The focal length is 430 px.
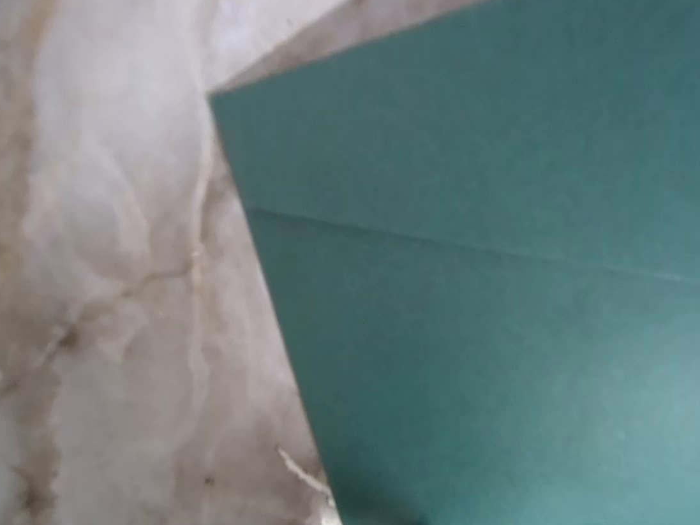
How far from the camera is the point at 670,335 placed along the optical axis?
76 mm

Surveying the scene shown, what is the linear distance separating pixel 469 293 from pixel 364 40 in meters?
0.04

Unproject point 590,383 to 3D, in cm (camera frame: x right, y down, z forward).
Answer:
(4.7, 2.2, 7.8)

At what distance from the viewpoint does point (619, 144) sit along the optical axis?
0.07 meters

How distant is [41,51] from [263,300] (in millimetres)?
46

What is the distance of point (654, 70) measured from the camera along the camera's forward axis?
2.81 inches

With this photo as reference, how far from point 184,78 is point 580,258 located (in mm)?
70

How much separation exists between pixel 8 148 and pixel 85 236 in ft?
0.05

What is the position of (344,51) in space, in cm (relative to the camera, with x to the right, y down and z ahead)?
(-0.1, -3.0, 7.2)

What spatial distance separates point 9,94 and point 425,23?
6.2 cm

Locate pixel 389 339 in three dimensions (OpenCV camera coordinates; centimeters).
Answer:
(0.7, 1.3, 7.7)

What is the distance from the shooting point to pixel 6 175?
6.9 centimetres

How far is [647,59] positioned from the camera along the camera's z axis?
0.234ft

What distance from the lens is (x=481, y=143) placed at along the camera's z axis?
73 mm

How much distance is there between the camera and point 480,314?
7.7cm

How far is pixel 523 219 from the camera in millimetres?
74

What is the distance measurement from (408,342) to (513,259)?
0.02 meters

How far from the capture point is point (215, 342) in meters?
0.08
